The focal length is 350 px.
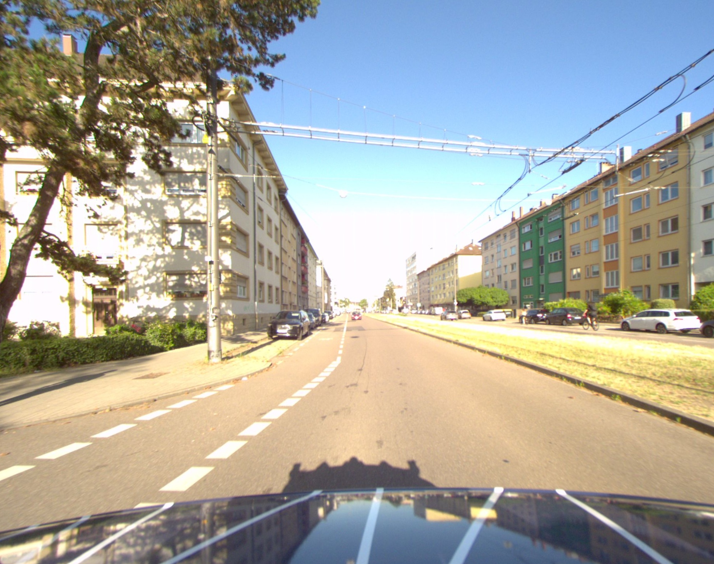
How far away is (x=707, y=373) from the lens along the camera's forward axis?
620cm

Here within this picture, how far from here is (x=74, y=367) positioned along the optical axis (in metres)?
10.4

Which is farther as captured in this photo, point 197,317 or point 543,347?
point 197,317

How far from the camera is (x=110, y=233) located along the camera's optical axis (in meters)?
22.9

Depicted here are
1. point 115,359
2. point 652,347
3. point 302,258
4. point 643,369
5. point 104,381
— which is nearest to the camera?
point 643,369

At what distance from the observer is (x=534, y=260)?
51.4 metres

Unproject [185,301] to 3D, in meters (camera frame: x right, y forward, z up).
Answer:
(-10.31, 22.06, -1.26)

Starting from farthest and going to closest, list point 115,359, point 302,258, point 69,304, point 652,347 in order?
point 302,258
point 69,304
point 115,359
point 652,347

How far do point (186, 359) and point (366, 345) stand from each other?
7.46 meters

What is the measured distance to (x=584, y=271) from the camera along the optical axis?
131 feet

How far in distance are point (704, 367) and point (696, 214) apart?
2903 cm

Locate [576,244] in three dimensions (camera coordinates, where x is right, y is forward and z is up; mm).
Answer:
(26948, 41963, 4493)

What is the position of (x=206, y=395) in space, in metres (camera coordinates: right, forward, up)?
(-3.25, 7.68, -2.49)

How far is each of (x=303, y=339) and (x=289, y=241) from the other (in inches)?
989

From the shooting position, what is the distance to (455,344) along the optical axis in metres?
13.4

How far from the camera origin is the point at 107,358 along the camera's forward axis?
11.0m

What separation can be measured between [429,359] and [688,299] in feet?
99.7

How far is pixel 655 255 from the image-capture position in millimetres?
30489

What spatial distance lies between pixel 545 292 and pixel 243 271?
42.7 m

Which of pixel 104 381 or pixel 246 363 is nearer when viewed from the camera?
pixel 104 381

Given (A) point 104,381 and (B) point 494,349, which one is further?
(B) point 494,349

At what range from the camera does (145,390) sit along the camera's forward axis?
7844 mm

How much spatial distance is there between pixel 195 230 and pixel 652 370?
2296cm
